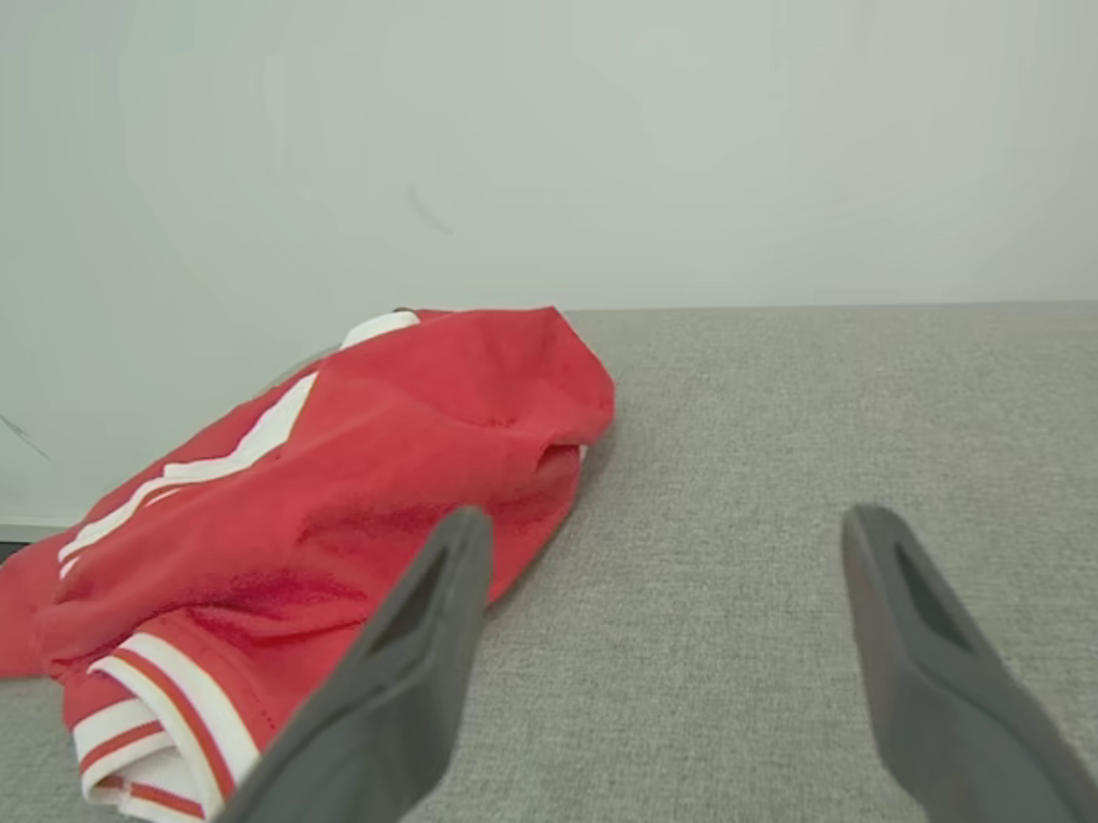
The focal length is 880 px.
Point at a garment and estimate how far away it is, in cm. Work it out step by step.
Pixel: (188, 609)
Opposite edges: (67, 722), (589, 352)
Apparent size = √((589 - 67)² + (722 - 352)²) = 640 px
Real size ≈ 19.9 cm
Distance = focal length · real size / apparent size = 880 · 19.9 / 640 = 27.4 cm
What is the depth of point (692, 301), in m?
0.663
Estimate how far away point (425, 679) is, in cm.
8.4
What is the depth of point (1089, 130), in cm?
55.8
